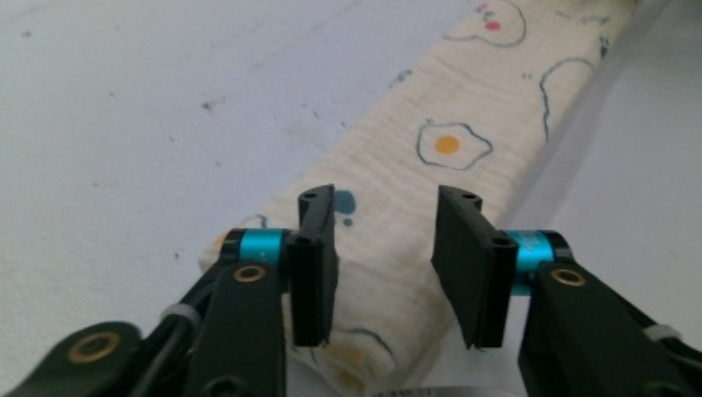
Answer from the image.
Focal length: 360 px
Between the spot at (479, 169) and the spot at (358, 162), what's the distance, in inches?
roughly 1.9in

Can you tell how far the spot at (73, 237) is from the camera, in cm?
roughly 14.8cm

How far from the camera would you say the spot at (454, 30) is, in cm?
roughly 19.7cm

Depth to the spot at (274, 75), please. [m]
roughly 0.209m

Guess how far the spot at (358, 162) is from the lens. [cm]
roughly 14.5cm

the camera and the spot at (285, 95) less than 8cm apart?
no

